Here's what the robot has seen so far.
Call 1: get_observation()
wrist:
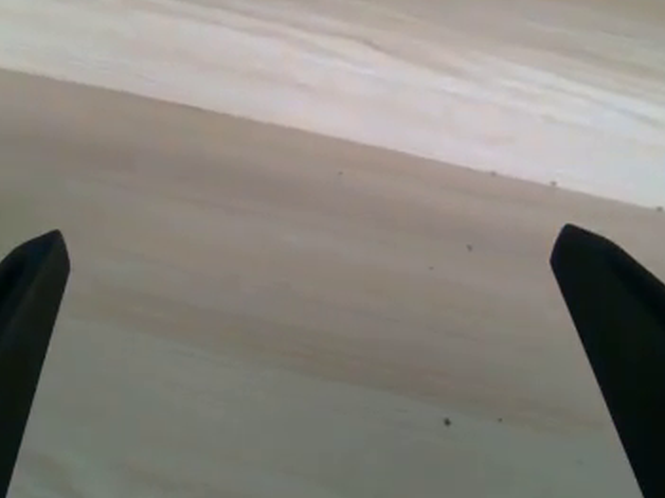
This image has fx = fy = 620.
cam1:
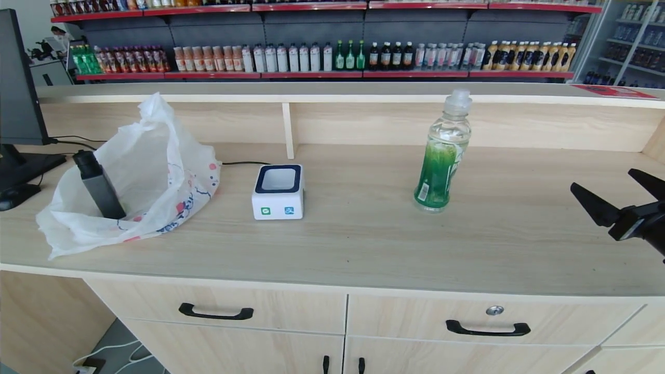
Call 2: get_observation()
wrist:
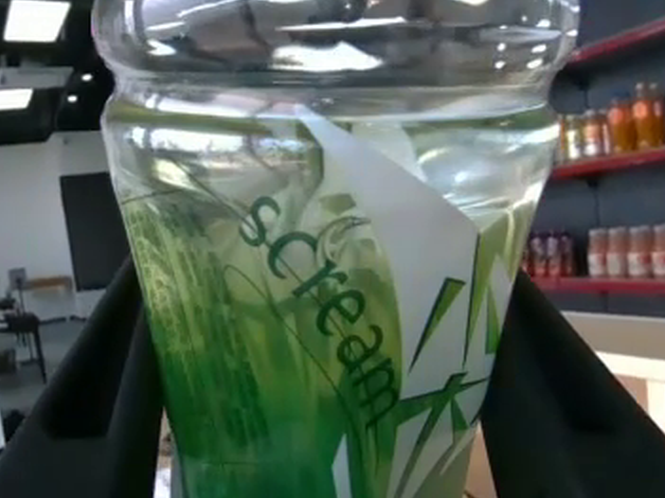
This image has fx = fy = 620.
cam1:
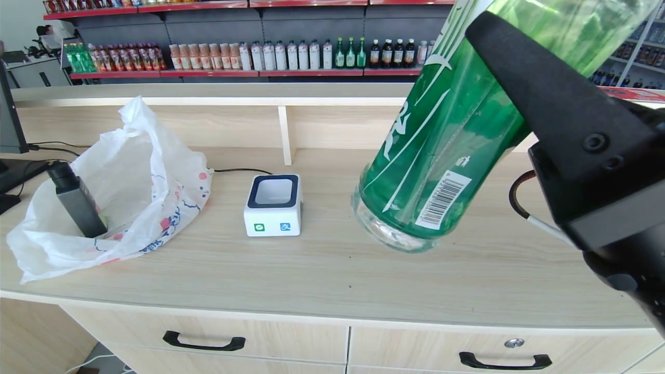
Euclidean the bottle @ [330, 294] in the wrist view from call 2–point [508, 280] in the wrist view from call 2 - 2.8 centimetres
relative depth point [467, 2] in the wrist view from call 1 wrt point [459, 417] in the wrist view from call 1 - 16.5 centimetres
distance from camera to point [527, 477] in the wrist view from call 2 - 8.5 centimetres
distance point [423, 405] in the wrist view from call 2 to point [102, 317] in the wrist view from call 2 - 5.1 centimetres
